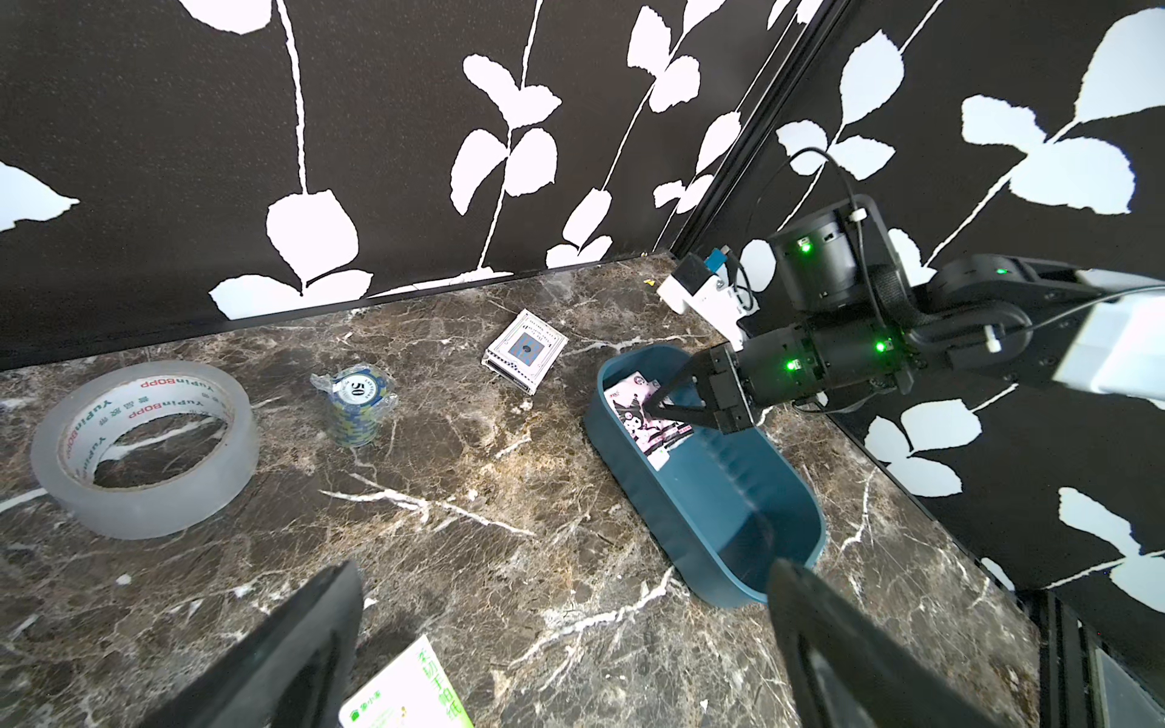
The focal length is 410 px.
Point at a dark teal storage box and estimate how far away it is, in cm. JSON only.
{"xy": [730, 511], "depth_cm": 44.7}
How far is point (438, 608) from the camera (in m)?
0.291
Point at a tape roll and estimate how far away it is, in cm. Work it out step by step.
Location: (143, 392)
Edges: (120, 369), (172, 532)
Size in pixels = √((172 - 120)² + (532 - 369)²) = 171 px
Actual size ≈ 10.6 cm
Depth = focal length × actual size / size in pixels = 410 × 10.6 / 171 = 25.4 cm
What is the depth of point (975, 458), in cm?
60.6
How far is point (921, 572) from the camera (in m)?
0.505
